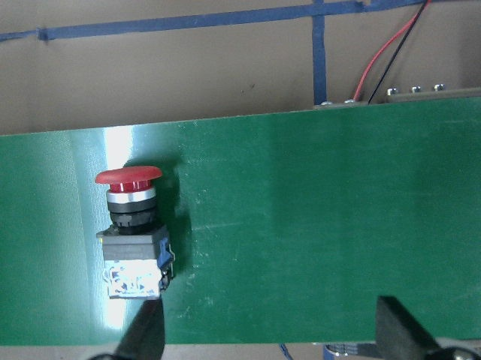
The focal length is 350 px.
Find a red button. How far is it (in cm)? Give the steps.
Position in the image: (131, 179)
Opposite edges: (95, 181), (158, 177)
Span in pixels = sqrt((158 - 95)^2 + (181 - 177)^2) = 63 px
Physical span ≈ 3.8 cm
Distance from the camera = focal length * physical span / span in pixels = 350 * 3.8 / 63 = 21.1 cm
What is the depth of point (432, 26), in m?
0.274
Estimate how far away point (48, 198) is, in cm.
24.1
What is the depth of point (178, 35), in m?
0.294
